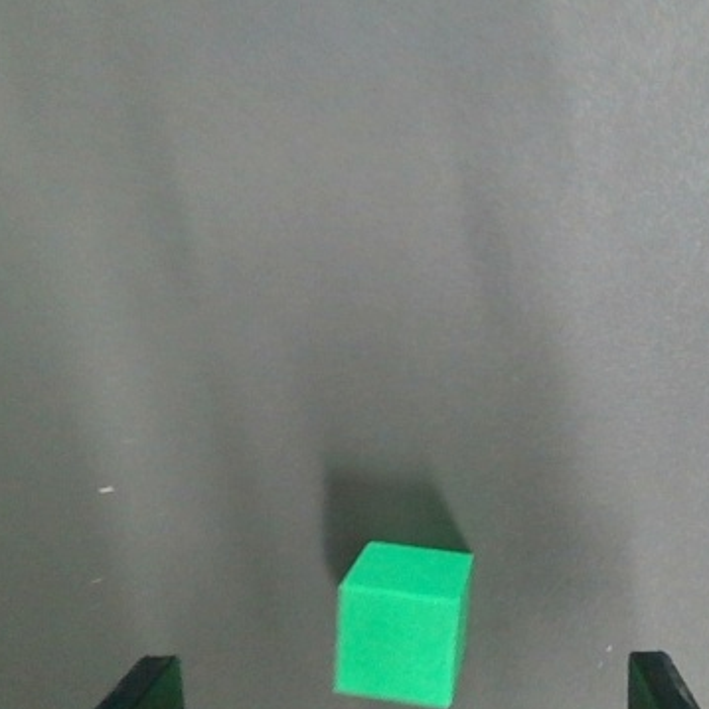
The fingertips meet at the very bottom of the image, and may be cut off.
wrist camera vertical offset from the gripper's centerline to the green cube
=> Up: 0.006m.
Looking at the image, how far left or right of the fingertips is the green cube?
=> Left: 0.005m.
